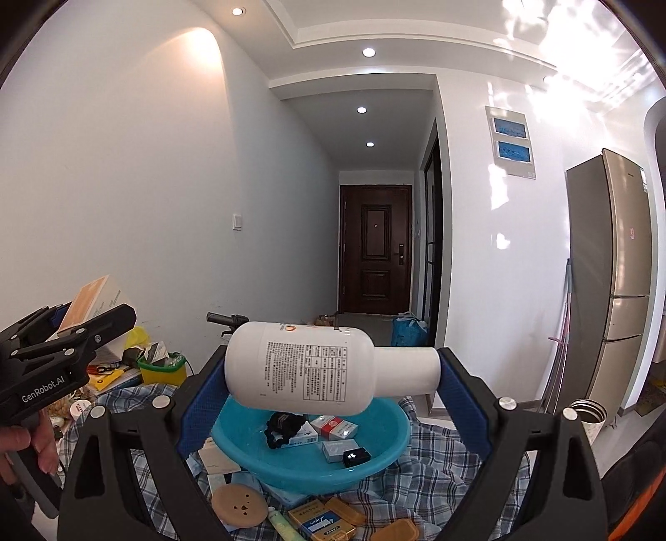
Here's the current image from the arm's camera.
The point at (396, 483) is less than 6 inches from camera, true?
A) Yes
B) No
B)
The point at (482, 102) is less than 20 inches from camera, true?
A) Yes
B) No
B)
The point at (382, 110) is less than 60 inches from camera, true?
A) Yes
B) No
B)
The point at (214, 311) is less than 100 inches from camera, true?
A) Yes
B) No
A)
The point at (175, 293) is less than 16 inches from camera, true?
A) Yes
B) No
B)
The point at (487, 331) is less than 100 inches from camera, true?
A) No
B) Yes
B)
